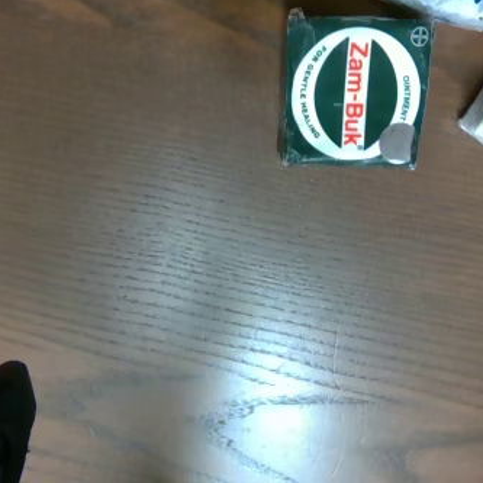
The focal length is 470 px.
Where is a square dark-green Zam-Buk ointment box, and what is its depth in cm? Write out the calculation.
Position in the image: (357, 79)
Edge pixels: (352, 164), (361, 18)
Span in the image = sqrt((361 - 352)**2 + (164 - 18)**2) = 146 px
Actual span ~ 6.0 cm
Depth = focal length * actual span / span in the image = 470 * 6.0 / 146 = 19.3 cm
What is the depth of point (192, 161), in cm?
23.6
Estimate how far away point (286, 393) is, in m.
0.27
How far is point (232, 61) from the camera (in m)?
0.22
